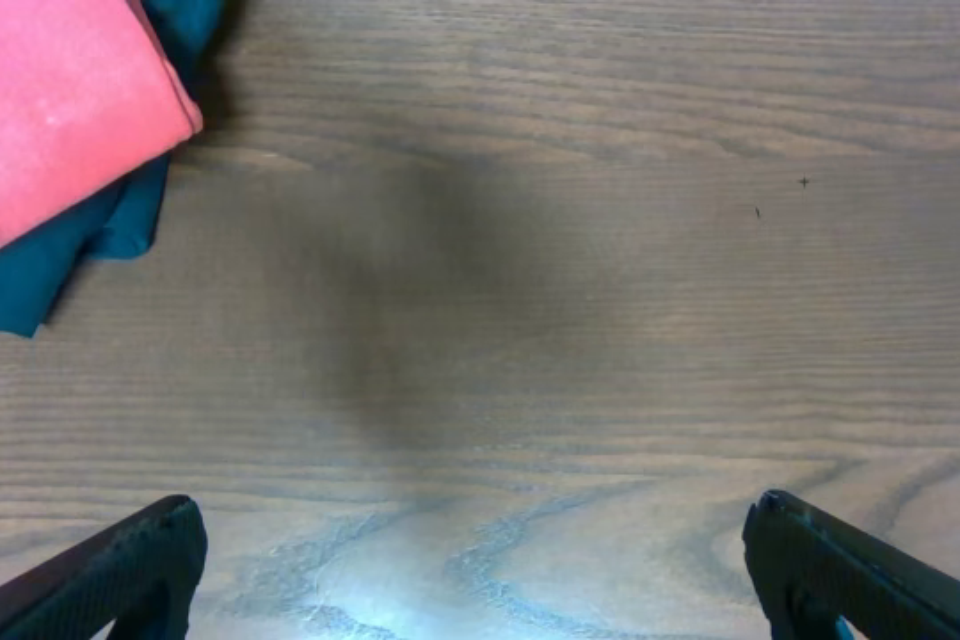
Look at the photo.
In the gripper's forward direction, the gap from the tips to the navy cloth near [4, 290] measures 16.0 centimetres.
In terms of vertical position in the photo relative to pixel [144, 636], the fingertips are further up.
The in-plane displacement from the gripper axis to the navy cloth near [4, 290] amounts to 20.7 centimetres to the left and 2.6 centimetres down.
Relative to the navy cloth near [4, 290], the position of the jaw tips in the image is lower.
